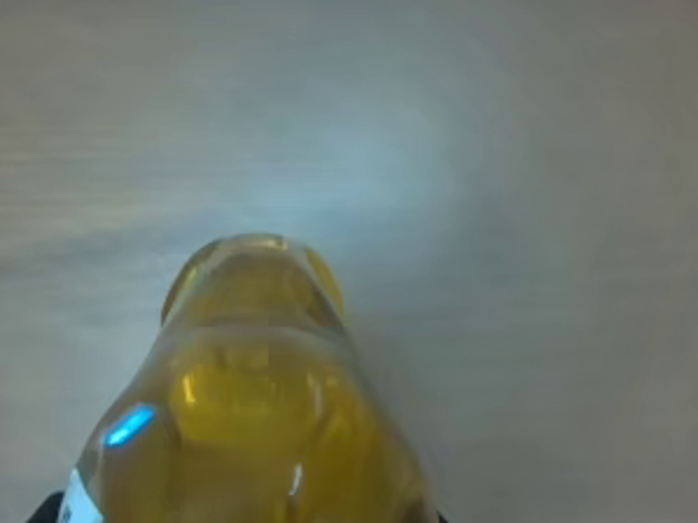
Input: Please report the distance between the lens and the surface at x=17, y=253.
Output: 28 cm
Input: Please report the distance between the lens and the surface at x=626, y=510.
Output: 28 cm
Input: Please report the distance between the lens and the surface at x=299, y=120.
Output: 29 cm
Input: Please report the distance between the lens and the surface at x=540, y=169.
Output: 29 cm
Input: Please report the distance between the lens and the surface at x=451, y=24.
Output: 29 cm
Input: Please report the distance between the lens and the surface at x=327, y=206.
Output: 28 cm
